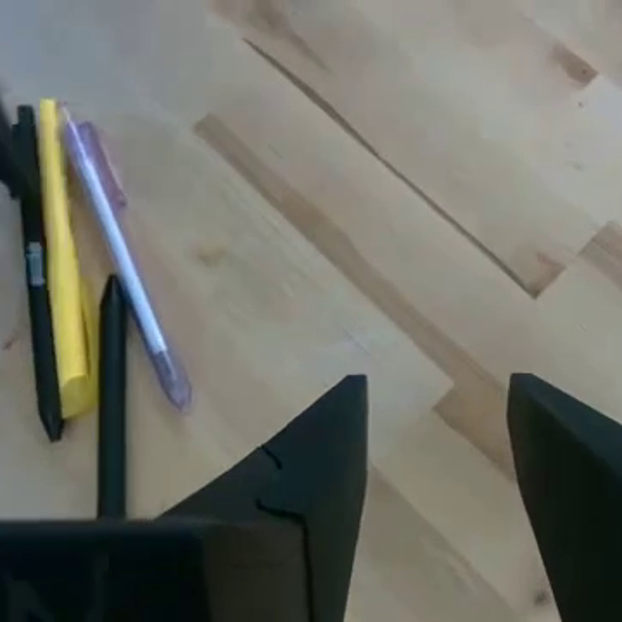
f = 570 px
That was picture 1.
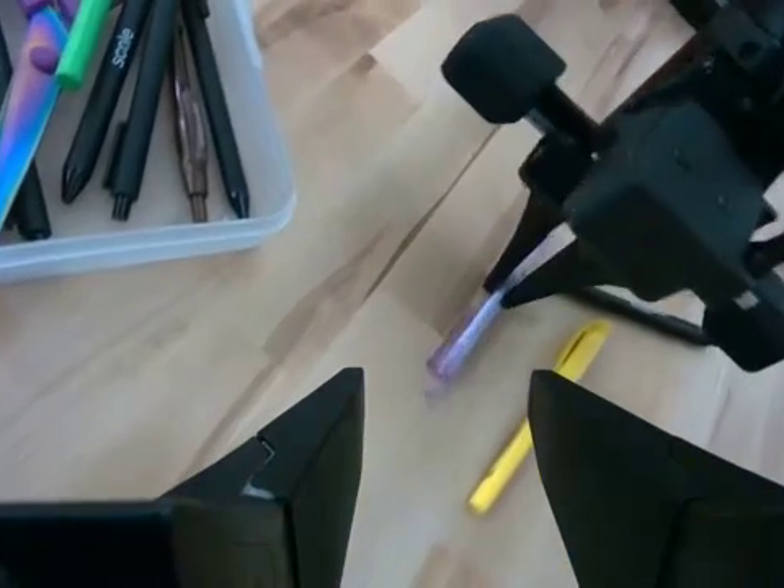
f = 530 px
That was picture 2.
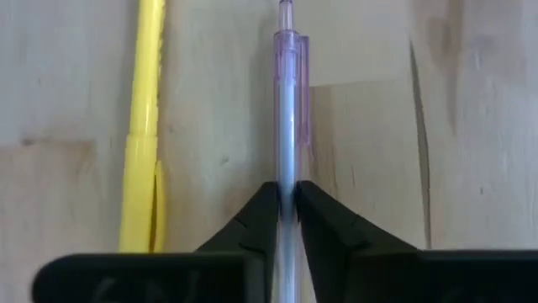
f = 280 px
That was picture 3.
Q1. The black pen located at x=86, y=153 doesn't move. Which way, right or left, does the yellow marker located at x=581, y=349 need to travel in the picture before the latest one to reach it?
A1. left

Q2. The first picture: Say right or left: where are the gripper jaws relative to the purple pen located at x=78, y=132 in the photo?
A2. right

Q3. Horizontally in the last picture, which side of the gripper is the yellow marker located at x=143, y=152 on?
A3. left

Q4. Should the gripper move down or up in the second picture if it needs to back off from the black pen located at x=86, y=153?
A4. down

